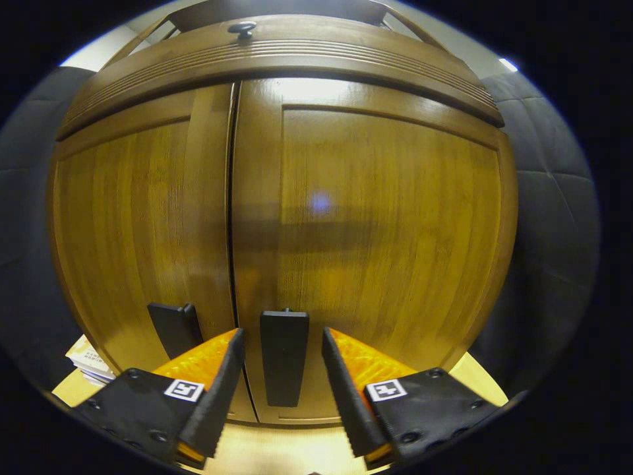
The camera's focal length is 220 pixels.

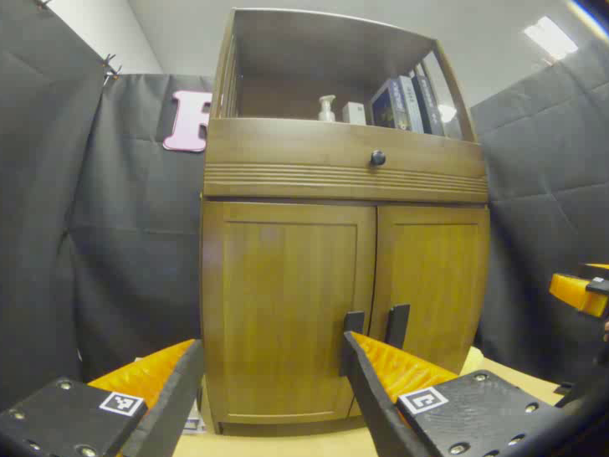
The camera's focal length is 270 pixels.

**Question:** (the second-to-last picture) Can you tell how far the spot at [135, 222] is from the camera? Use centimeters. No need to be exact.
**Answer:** 12

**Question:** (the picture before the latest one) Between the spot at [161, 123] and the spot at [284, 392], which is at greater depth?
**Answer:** spot at [284, 392]

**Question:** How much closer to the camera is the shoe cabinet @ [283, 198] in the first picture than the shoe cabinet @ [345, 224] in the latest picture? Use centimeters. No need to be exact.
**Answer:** 33

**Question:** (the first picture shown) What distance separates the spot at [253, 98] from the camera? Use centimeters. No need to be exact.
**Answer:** 11

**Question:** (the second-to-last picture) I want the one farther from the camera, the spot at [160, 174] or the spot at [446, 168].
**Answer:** spot at [446, 168]

